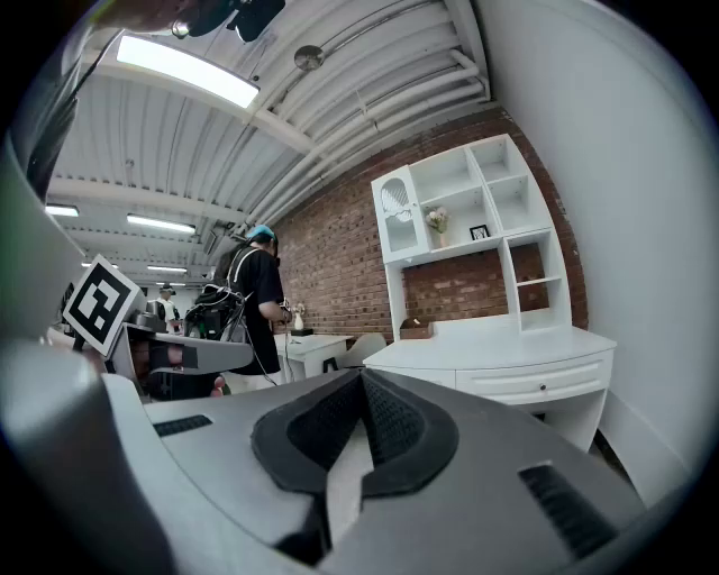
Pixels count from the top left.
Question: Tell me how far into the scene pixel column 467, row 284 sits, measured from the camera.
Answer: Approximately 1082 mm

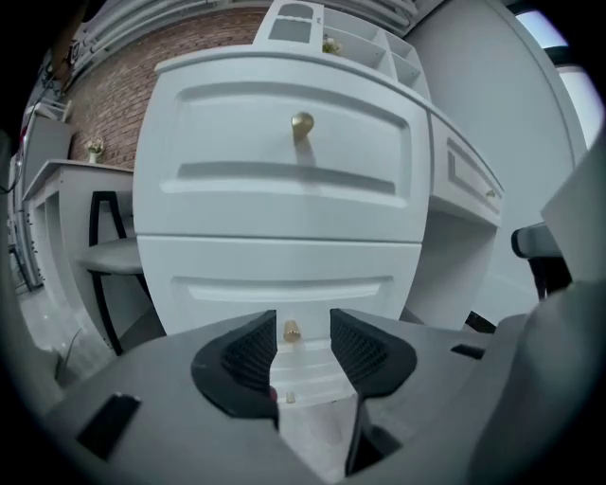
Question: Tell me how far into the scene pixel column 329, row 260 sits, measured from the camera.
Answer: Approximately 161 mm

